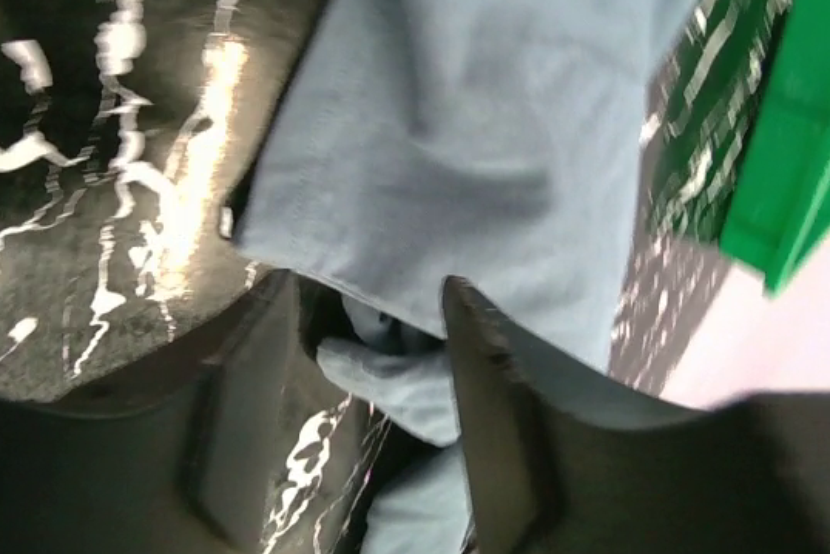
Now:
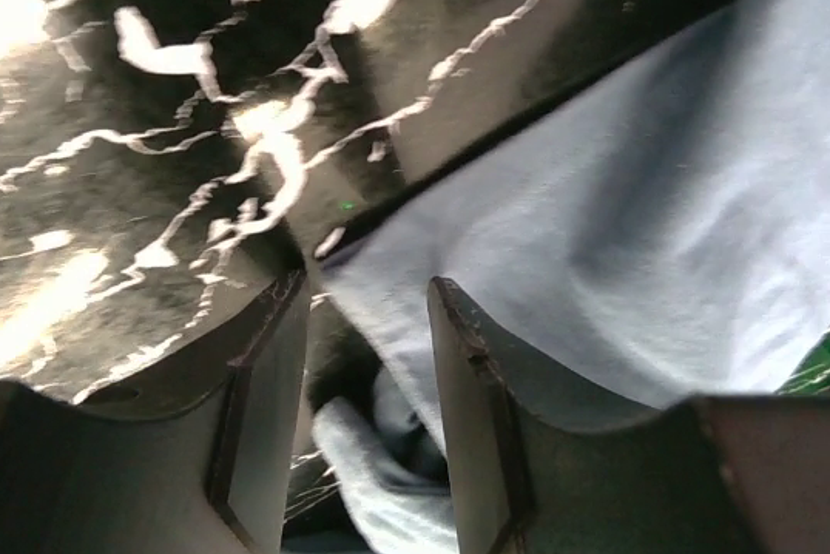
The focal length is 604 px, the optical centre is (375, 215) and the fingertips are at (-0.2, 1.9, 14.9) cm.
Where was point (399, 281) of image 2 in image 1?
[293, 220]
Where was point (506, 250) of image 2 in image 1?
[359, 154]
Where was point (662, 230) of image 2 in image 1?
[433, 72]
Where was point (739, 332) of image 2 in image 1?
[546, 109]
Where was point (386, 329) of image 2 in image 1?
[311, 260]
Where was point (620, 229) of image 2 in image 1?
[416, 89]
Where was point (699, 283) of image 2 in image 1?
[485, 93]
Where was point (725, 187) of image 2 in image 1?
[450, 16]
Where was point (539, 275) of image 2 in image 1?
[394, 157]
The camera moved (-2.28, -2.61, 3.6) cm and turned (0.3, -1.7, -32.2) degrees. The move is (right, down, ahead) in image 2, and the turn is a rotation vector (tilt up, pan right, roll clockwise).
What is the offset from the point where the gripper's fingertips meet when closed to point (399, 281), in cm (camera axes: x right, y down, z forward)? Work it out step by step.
In image 1: (293, 220)
Lens distortion: small
Without the rotation = (293, 220) rotated by (-0.3, 1.7, 32.2) degrees = (319, 184)
Shift in y = 184 - 281 = -97 px
Pixels from centre = 184 - 215 = -31 px
Depth = (focal length × move down - pixels from centre × move ahead) / shift = (604 × (-2.61) - (-31) × 3.6) / (-97) = (-1576.44 - (-111.6)) / (-97) = -1464.84 / (-97) = 15.1 cm
Right of the camera = (x - centre x) × depth / focal length = (399 - 375) × 15.1 / 604 = 0.6 cm
Down from the camera = (y - centre y) × depth / focal length = (281 - 215) × 15.1 / 604 = 1.7 cm
Offset = (right, down, depth) - fingertips = (0.6, 1.7, 15.1) - (-0.2, 1.9, 14.9) = (0.8, -0.2, 0.2) cm
Would closing now pinch that exact spot? yes
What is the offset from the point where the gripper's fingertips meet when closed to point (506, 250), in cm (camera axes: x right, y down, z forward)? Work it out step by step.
In image 1: (359, 154)
Lens distortion: small
Without the rotation = (359, 154) rotated by (-0.3, 1.7, 32.2) degrees = (410, 163)
Shift in x = 410 - 506 = -96 px
Pixels from centre = 410 - 375 = 35 px
Depth = (focal length × move right - pixels from centre × move ahead) / shift = (604 × (-2.28) - 35 × 3.6) / (-96) = (-1377.12 - 126) / (-96) = -1503.12 / (-96) = 15.7 cm
Right of the camera = (x - centre x) × depth / focal length = (506 - 375) × 15.7 / 604 = 3.4 cm
Down from the camera = (y - centre y) × depth / focal length = (250 - 215) × 15.7 / 604 = 0.9 cm
Offset = (right, down, depth) - fingertips = (3.4, 0.9, 15.7) - (-0.2, 1.9, 14.9) = (3.6, -1.0, 0.8) cm
Would closing now pinch that exact spot? maybe
